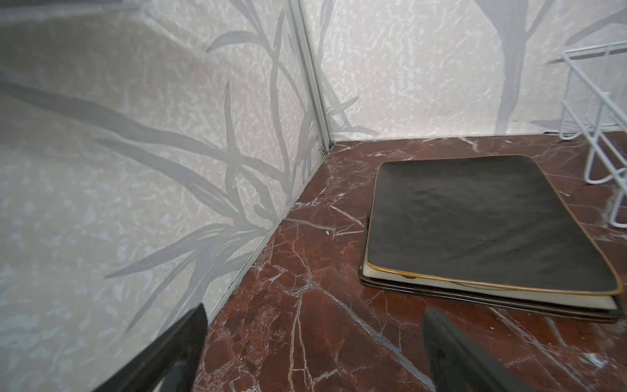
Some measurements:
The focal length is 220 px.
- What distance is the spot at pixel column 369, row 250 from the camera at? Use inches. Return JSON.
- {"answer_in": 10.2}
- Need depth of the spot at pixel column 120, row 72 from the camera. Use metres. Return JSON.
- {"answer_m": 0.249}
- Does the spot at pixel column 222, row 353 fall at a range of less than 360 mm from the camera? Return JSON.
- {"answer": true}
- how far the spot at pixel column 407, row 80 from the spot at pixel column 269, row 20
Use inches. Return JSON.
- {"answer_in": 12.1}
